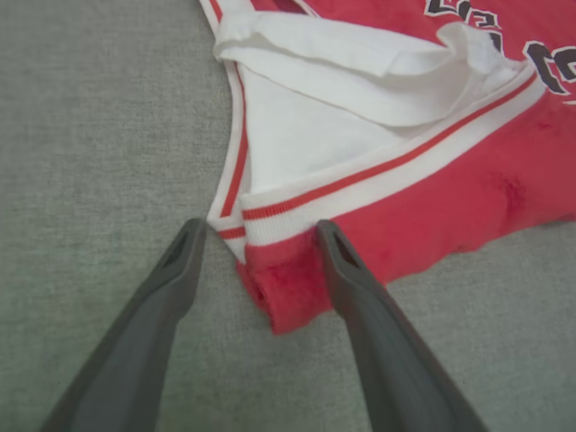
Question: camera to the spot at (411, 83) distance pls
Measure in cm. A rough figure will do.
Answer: 13 centimetres.

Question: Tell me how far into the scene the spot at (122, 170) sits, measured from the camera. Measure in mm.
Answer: Close to 106 millimetres.

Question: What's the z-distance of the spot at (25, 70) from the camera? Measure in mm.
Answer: 110 millimetres or so.

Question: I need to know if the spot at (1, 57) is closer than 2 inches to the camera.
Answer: no

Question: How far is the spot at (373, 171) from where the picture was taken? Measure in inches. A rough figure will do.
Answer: The camera is 5 inches from the spot at (373, 171).

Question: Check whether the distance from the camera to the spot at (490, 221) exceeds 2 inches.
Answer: yes

